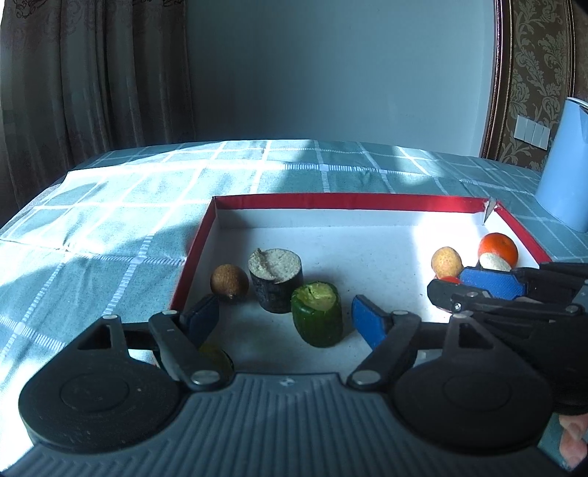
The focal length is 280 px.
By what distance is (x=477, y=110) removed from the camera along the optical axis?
76.1 centimetres

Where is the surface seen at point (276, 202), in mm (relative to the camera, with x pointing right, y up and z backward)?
(-9, 28, -253)

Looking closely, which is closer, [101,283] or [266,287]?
[266,287]

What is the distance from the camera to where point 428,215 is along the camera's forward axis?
0.860 ft

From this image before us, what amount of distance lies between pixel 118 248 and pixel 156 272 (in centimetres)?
6.3

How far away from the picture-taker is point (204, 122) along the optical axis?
3.683 feet

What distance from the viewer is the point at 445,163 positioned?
1.515 feet

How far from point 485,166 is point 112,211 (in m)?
0.69

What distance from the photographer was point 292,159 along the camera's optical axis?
1.390 feet

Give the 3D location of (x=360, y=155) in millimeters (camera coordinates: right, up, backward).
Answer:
(130, 135, -456)

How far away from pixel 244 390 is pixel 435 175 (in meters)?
0.45

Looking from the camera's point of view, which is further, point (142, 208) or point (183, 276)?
point (142, 208)

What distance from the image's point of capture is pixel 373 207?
0.847ft

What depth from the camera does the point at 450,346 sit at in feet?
0.22

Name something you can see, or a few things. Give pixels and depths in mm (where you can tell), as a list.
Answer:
- dark cut cylinder [276, 280]: 163 mm
- upright green cucumber chunk [317, 315]: 144 mm
- pale blue container [562, 165]
- brown round fruit [230, 282]: 174 mm
- green checked tablecloth [110, 219]: 275 mm

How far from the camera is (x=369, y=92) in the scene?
2.907 feet

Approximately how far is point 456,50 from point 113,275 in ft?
3.71

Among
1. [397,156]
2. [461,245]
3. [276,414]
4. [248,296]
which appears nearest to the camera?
[276,414]
